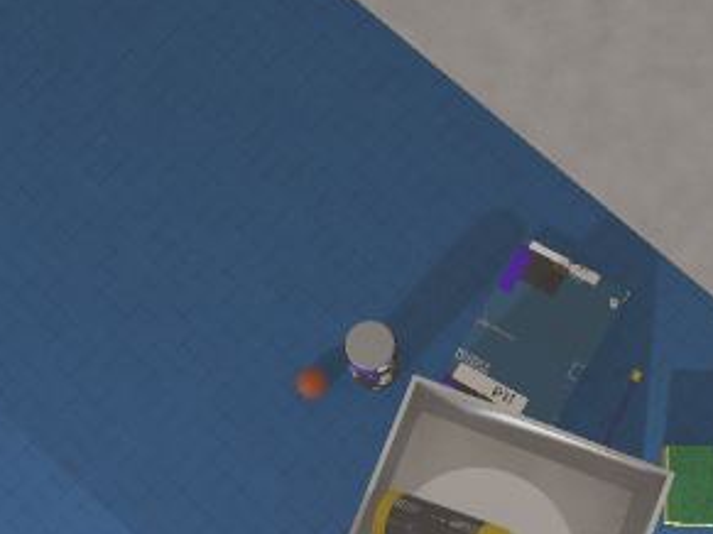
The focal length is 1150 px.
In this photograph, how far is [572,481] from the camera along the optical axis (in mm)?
1464

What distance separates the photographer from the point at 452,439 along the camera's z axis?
148.9cm

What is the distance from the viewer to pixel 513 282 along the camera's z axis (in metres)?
1.52

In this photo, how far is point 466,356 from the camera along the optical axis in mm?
1500

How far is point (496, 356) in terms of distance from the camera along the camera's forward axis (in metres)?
1.50

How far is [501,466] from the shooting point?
4.839ft

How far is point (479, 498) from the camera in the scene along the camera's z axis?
136.0 centimetres
